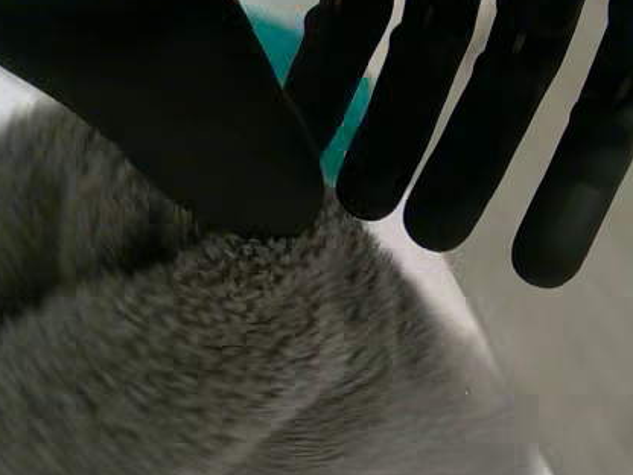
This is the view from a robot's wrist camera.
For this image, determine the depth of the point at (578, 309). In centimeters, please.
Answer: It's roughly 67.6 centimeters from the lens.
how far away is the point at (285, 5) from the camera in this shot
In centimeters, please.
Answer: The depth is 81.6 centimeters.
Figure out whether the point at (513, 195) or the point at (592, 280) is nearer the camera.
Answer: Closer: the point at (592, 280)
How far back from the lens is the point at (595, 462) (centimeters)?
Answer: Depth: 61.0 centimeters.
